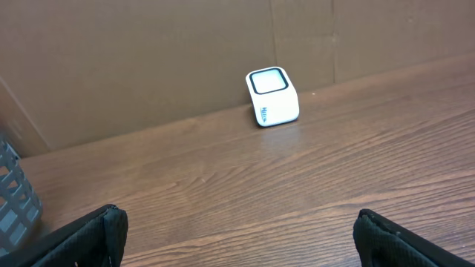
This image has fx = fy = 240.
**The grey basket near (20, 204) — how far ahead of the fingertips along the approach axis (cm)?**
16.2 centimeters.

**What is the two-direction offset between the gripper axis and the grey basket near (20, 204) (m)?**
0.278 meters to the left, then 0.142 meters down.

